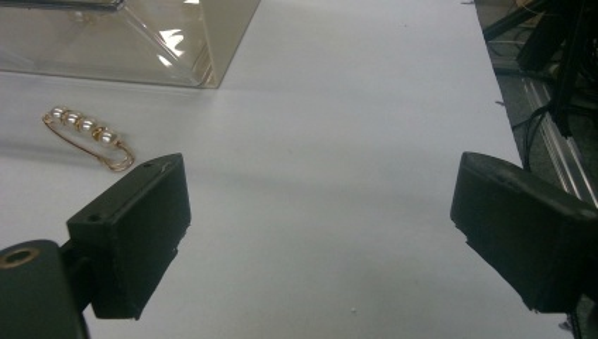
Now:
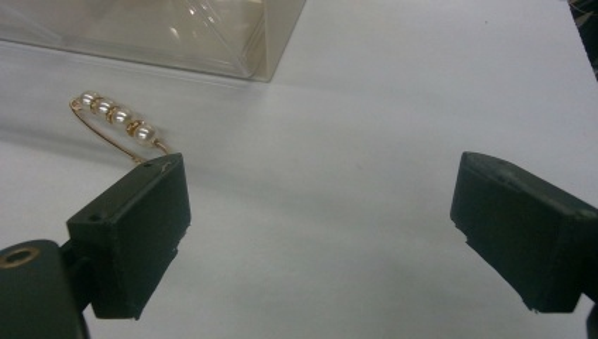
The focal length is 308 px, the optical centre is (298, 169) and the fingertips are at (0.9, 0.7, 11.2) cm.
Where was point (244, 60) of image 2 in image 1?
[194, 71]
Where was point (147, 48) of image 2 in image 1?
[109, 67]
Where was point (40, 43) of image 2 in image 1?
[14, 68]
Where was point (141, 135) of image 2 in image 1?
[105, 139]
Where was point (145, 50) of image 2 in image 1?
[108, 68]
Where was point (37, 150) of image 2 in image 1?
[14, 158]
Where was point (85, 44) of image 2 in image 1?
[55, 67]
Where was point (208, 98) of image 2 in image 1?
[164, 105]
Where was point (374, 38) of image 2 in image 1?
[311, 45]
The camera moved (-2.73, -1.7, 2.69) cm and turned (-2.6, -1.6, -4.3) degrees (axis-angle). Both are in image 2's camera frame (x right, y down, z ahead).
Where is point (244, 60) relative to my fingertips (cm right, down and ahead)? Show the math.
In image 1: (194, 71)
Lens distortion: small
Without the rotation = (194, 71) rotated by (2.6, 1.6, 4.3) degrees = (210, 49)
Disparity in x = 210 - 244 = -34 px
Pixels from centre = 210 - 298 = -88 px
Depth = (focal length · move right - pixels from centre · move ahead) / disparity = (308 · (-2.73) - (-88) · 2.69) / (-34) = (-840.84 - (-236.72)) / (-34) = -604.12 / (-34) = 17.8 cm
Right of the camera = (x - centre x) · depth / focal length = (244 - 298) · 17.8 / 308 = -3.1 cm
Down from the camera = (y - centre y) · depth / focal length = (60 - 169) · 17.8 / 308 = -6.3 cm
From the fingertips = (right, down, depth) - fingertips = (-3.1, -6.3, 17.8) - (0.9, 0.7, 11.2) = (-4.0, -7.0, 6.6) cm
Between the fingers? no
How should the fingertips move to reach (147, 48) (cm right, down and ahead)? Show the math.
In image 1: (109, 67)
Lens distortion: small
Without the rotation = (109, 67) rotated by (2.6, 1.6, 4.3) degrees = (126, 39)
Disparity in x = 126 - 147 = -21 px
Pixels from centre = 126 - 298 = -172 px
Depth = (focal length · move right - pixels from centre · move ahead) / disparity = (308 · (-2.73) - (-172) · 2.69) / (-21) = (-840.84 - (-462.68)) / (-21) = -378.16 / (-21) = 18.0 cm
Right of the camera = (x - centre x) · depth / focal length = (147 - 298) · 18.0 / 308 = -8.8 cm
Down from the camera = (y - centre y) · depth / focal length = (48 - 169) · 18.0 / 308 = -7.1 cm
From the fingertips = (right, down, depth) - fingertips = (-8.8, -7.1, 18.0) - (0.9, 0.7, 11.2) = (-9.7, -7.8, 6.8) cm
Between the fingers? no
